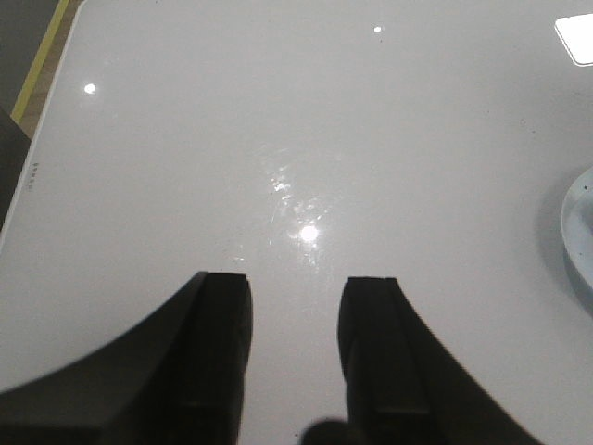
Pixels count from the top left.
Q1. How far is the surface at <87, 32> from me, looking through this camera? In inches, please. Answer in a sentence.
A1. The range from the camera to the surface at <87, 32> is 28.4 inches.

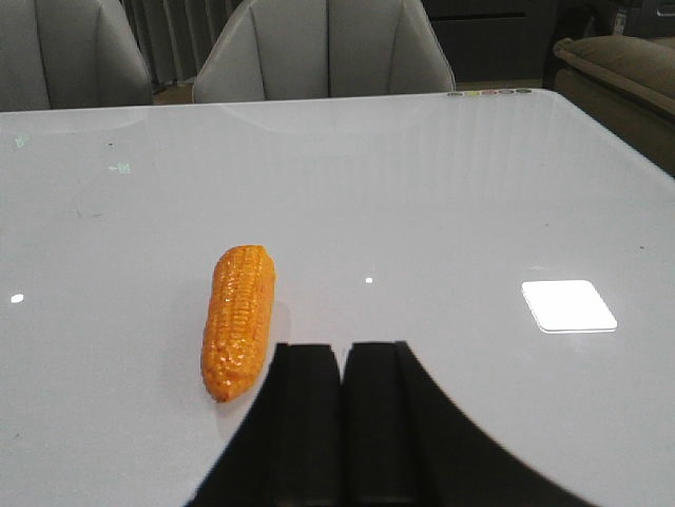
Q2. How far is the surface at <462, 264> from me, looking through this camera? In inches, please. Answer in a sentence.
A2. The range from the camera to the surface at <462, 264> is 17.1 inches.

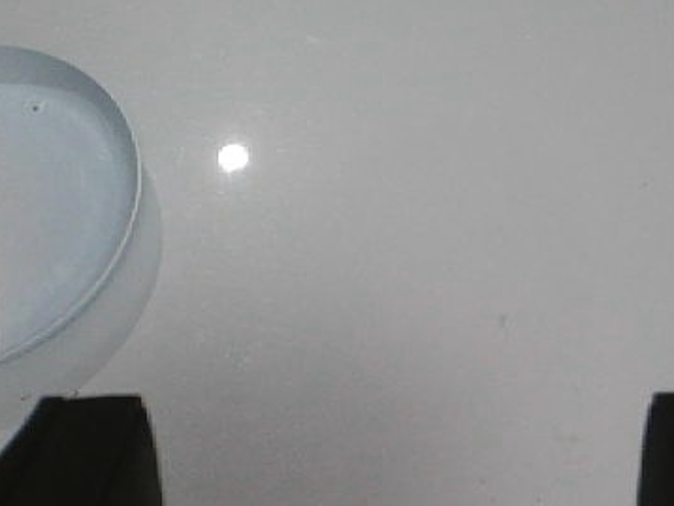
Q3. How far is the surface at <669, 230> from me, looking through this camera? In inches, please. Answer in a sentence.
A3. The range from the camera to the surface at <669, 230> is 17.8 inches.

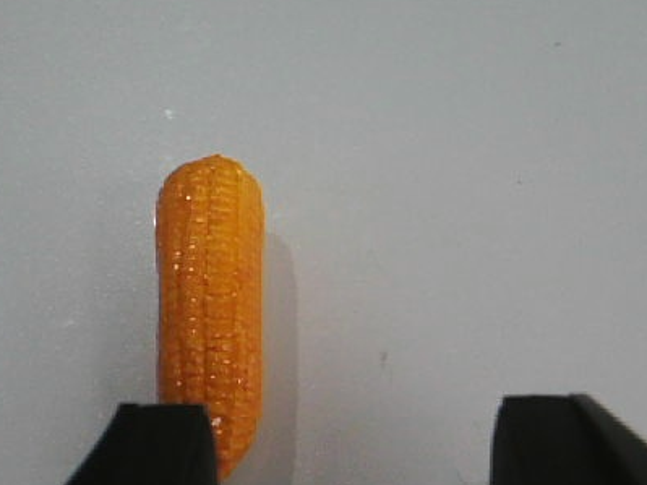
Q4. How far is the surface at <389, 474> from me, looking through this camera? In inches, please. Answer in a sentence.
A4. The range from the camera to the surface at <389, 474> is 12.2 inches.

